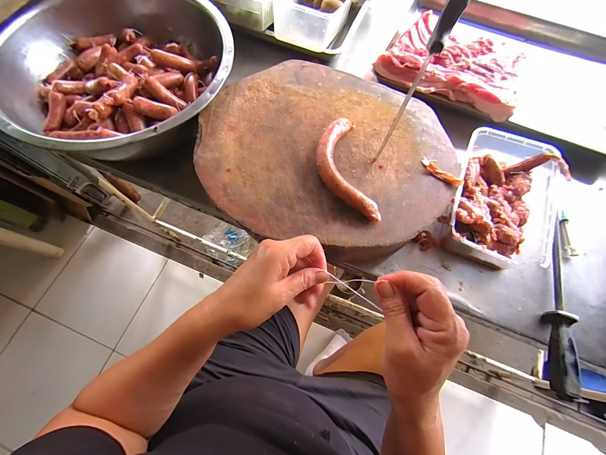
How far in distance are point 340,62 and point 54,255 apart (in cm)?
139.2

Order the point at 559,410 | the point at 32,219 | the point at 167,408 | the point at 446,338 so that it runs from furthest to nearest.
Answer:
the point at 32,219 > the point at 559,410 > the point at 167,408 > the point at 446,338

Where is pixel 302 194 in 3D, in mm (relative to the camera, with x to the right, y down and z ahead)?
(-1, -55, 444)

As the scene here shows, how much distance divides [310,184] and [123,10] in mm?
612

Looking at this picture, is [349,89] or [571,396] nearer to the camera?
[571,396]

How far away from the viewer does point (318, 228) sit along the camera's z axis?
421mm

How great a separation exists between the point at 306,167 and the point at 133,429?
405mm

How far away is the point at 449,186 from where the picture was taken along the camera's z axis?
456 millimetres

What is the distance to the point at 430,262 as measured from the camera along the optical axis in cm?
51.5

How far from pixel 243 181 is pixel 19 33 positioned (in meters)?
0.54

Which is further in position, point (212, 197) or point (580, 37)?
point (580, 37)

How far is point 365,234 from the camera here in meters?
0.42

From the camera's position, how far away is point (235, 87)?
1.725 feet

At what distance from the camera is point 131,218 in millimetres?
1317

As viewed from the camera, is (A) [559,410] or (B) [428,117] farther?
(A) [559,410]

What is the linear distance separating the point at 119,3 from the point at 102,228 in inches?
38.32

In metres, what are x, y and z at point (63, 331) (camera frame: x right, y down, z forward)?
(-1.060, 0.462, 1.183)

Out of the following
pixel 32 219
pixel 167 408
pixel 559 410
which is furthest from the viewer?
pixel 32 219

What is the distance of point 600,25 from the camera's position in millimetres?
749

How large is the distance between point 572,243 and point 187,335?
0.68 metres

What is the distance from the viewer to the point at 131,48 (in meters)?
0.59

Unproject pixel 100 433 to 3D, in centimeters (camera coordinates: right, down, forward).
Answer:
(-18.3, 18.5, 24.0)

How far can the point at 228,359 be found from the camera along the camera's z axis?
0.43 metres
